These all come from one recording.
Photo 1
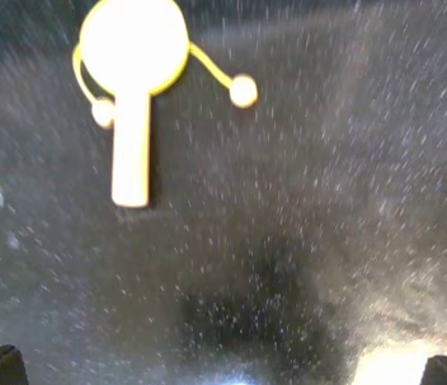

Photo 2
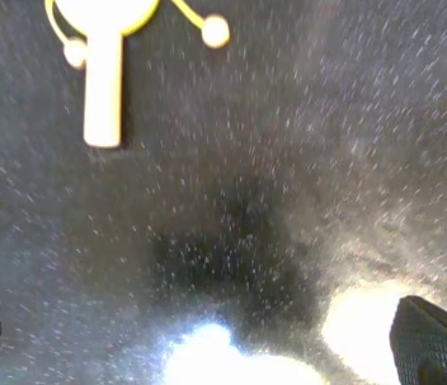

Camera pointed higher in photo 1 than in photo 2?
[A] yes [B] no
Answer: A
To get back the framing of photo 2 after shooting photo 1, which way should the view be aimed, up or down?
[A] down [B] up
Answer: A
